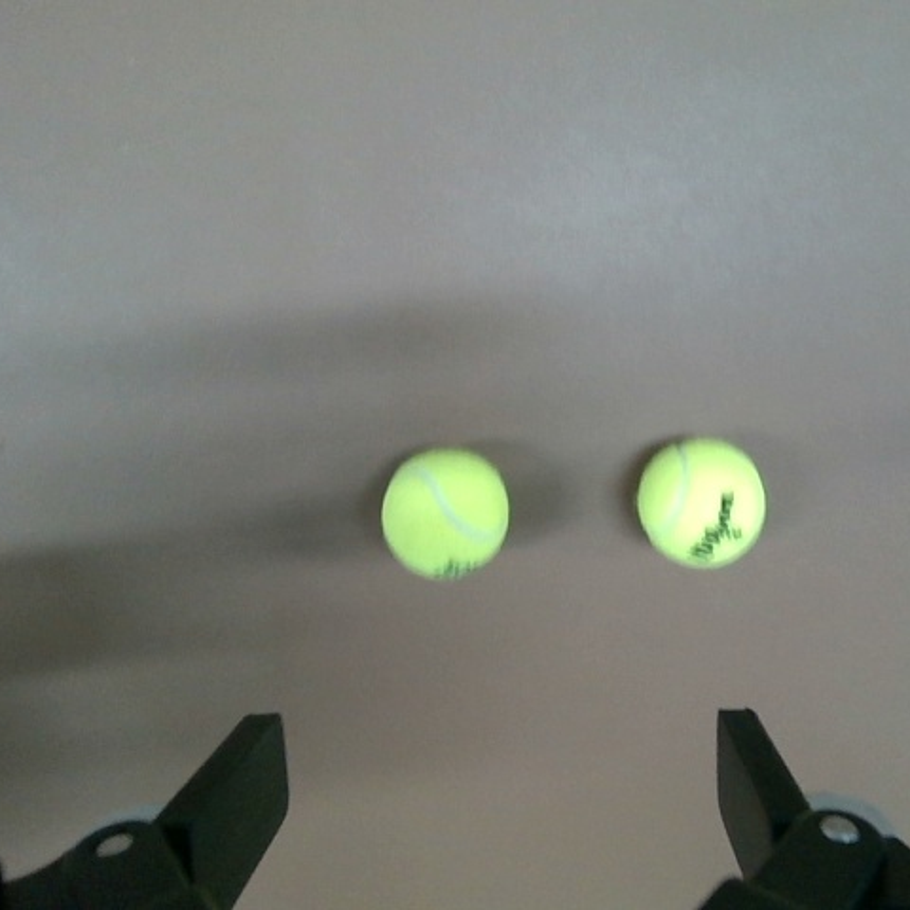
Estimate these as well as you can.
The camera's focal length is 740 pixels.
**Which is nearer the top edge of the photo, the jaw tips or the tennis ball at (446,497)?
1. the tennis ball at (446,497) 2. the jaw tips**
1

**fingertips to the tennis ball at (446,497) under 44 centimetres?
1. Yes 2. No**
1

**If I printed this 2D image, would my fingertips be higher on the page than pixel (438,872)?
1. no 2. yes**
2

